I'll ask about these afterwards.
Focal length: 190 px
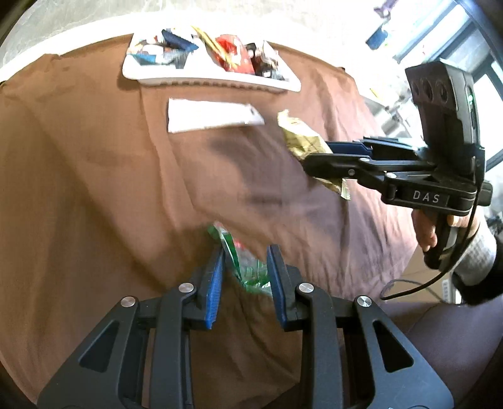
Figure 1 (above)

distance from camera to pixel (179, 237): 15.3 cm
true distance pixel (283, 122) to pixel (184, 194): 10.5 cm
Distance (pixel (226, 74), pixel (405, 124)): 109.1 cm
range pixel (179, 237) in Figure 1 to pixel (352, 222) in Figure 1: 22.0 cm
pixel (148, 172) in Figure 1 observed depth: 16.1 cm
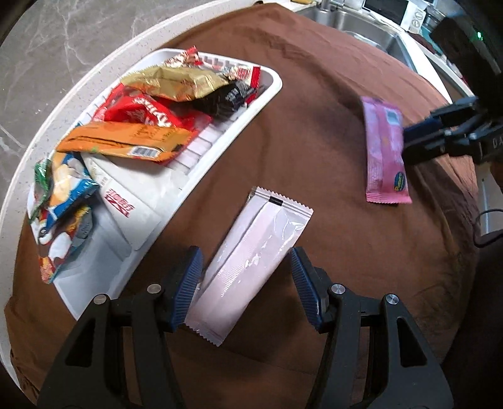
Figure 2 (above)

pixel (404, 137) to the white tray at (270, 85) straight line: 14.2 cm
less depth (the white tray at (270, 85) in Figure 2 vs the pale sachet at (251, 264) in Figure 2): the pale sachet
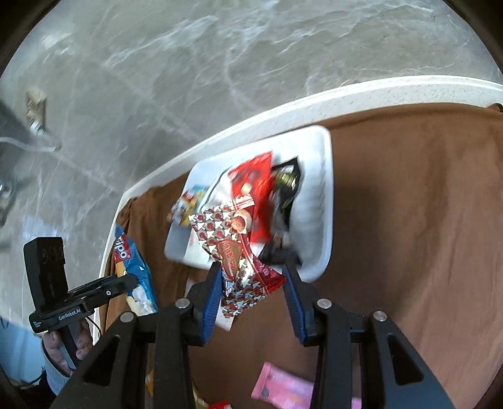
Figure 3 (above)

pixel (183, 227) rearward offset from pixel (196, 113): 6.0 cm
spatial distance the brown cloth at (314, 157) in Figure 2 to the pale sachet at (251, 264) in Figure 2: 9.9 cm
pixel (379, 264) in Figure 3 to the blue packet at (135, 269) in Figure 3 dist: 26.5 cm
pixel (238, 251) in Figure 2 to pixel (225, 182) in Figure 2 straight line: 5.4 cm
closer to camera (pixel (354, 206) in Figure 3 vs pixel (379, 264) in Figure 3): pixel (379, 264) in Figure 3
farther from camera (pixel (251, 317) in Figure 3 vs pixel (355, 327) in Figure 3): pixel (251, 317) in Figure 3
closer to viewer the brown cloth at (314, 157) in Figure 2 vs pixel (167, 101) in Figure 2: pixel (167, 101) in Figure 2
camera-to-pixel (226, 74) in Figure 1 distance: 22.3 cm
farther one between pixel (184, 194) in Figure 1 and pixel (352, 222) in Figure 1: pixel (352, 222) in Figure 1
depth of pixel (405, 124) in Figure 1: 75.4 cm
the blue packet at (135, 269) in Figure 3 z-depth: 18.8 cm
